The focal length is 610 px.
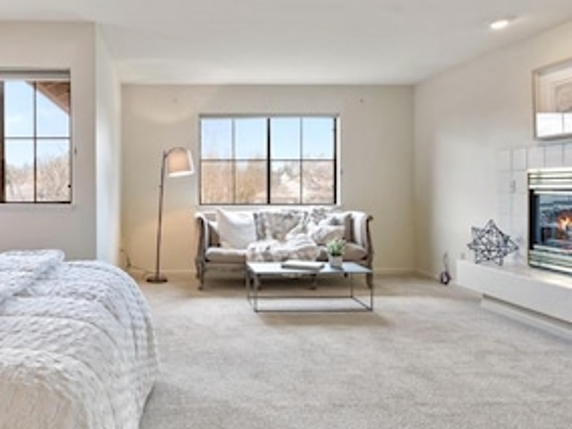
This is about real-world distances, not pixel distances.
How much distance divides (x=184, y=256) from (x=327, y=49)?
3.03 meters

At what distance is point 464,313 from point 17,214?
363 centimetres

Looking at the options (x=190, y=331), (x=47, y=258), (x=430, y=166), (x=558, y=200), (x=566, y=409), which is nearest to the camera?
(x=47, y=258)

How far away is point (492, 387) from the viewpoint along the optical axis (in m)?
3.36

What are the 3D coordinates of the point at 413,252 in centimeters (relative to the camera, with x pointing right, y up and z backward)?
(149, -46, -784)

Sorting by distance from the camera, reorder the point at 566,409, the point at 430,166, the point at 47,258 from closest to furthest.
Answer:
the point at 47,258, the point at 566,409, the point at 430,166

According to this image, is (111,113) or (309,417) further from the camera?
(111,113)

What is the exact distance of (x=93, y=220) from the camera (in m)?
4.35

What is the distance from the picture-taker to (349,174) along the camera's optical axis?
7659 mm

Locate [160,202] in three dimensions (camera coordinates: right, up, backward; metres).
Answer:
(-1.51, 0.14, -7.08)

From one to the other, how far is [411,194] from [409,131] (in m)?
0.76

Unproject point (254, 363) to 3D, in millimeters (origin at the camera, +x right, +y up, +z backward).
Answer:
(-202, -863, -3601)

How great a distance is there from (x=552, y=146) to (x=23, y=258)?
165 inches

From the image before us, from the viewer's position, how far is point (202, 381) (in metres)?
3.21

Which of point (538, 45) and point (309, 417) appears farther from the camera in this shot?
point (538, 45)

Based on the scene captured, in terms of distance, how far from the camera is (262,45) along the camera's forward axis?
17.6ft

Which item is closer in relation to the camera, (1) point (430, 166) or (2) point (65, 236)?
(2) point (65, 236)

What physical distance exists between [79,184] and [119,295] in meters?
2.20

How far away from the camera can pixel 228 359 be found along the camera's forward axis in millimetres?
3654

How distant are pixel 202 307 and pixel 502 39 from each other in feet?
11.2

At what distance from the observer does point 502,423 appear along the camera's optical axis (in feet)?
9.39

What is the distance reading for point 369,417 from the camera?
2.84 m

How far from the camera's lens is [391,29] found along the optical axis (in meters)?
5.00
